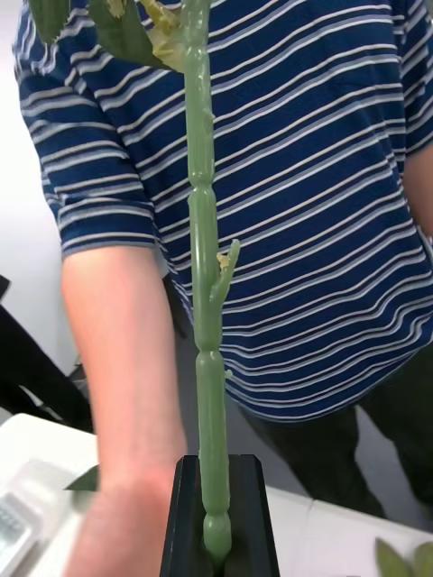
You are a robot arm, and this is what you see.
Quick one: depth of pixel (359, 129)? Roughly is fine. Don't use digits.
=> Three hundred forty-nine millimetres.
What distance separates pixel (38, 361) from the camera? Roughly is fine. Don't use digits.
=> One thousand seven hundred ten millimetres.
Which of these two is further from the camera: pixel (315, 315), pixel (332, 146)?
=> Pixel (315, 315).
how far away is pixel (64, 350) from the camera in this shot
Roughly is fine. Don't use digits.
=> Two thousand four hundred ninety-eight millimetres.
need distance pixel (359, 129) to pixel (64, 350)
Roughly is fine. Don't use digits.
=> Two thousand five hundred twenty-six millimetres.
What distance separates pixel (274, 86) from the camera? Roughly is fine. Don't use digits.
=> Three hundred thirty-seven millimetres.
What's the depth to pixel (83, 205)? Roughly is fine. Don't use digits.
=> Three hundred fifty-six millimetres.
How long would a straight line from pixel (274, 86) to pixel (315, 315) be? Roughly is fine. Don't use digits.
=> Two hundred fifty-nine millimetres.
